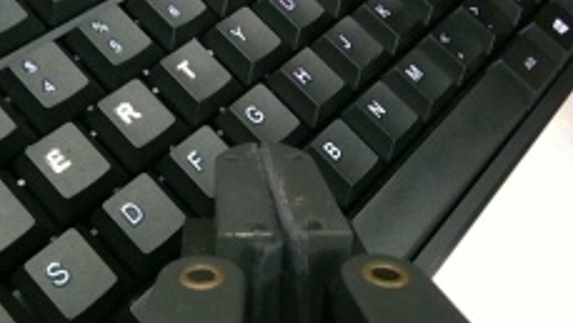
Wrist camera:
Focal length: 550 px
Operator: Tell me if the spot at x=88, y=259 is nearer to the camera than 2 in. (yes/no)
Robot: No
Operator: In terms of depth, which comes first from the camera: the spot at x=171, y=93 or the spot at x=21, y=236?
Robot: The spot at x=21, y=236
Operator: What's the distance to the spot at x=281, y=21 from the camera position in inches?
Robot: Approx. 5.8 in
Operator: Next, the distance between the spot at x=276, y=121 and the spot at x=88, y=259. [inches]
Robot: Approx. 2.1 in
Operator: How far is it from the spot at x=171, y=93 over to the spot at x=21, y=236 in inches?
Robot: Approx. 1.9 in
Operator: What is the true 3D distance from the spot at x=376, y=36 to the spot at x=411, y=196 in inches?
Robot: Approx. 1.9 in
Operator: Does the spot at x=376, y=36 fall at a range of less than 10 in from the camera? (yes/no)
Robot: Yes
